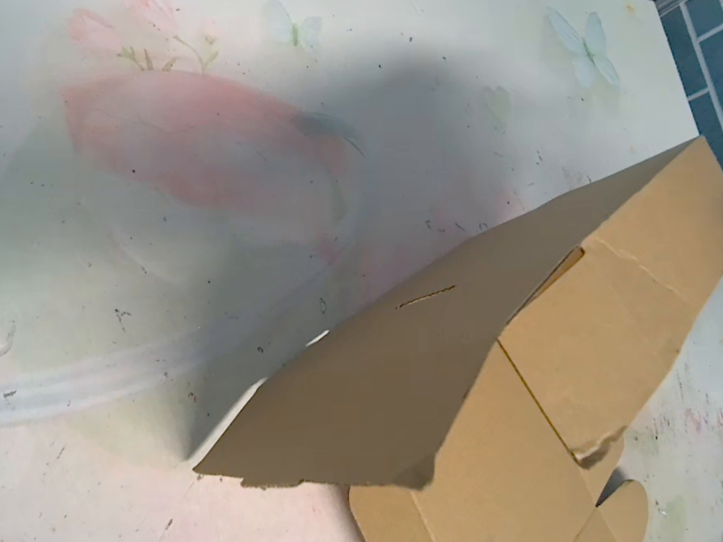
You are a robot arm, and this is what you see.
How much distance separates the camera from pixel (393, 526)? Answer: I'd estimate 265 mm.
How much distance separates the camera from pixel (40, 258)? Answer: I'd estimate 224 mm.
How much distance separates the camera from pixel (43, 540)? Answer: I'd estimate 205 mm.
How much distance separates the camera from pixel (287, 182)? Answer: I'd estimate 310 mm.
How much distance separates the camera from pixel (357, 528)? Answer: I'd estimate 290 mm.
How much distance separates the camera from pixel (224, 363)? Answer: I'd estimate 264 mm.
